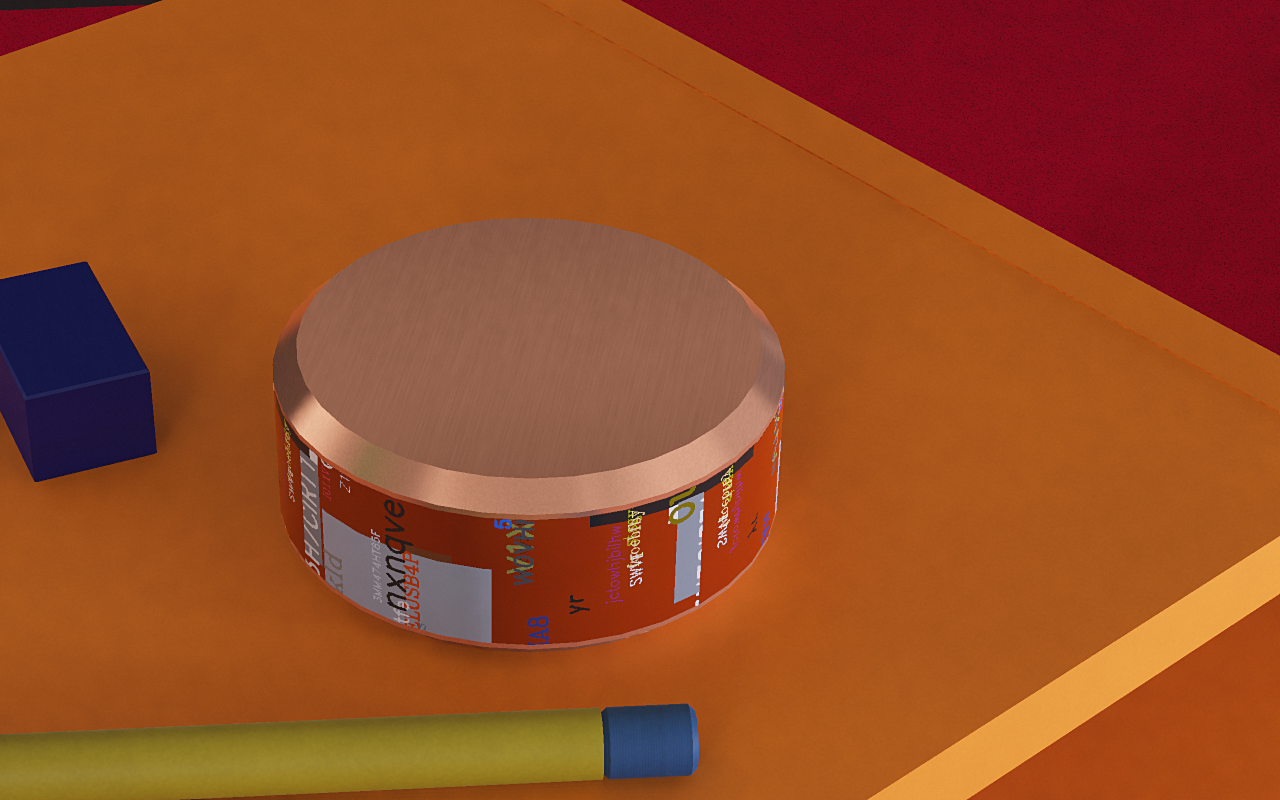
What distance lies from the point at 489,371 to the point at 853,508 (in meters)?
0.073

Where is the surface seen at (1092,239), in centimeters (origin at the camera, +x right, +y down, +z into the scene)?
(41.9, -14.9, 263.1)

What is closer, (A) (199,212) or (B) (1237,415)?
(B) (1237,415)

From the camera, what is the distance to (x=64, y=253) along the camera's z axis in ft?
1.814

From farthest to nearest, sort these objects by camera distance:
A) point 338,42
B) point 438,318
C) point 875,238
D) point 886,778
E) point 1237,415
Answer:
point 338,42, point 875,238, point 1237,415, point 438,318, point 886,778

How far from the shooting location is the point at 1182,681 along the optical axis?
56.6 cm

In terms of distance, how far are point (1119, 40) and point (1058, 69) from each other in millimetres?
98

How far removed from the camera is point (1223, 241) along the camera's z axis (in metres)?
2.635

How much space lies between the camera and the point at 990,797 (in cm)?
62.8

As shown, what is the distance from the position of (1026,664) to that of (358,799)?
0.111 metres

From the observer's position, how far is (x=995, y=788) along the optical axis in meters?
0.625

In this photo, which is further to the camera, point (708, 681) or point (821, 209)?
point (821, 209)

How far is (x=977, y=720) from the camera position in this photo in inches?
17.64

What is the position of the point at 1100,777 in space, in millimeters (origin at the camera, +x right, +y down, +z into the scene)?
(97, 79, 597)

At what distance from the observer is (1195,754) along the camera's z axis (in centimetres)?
57.1

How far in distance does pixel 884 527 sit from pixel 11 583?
0.147 meters

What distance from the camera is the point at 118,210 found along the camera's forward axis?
56.6 centimetres
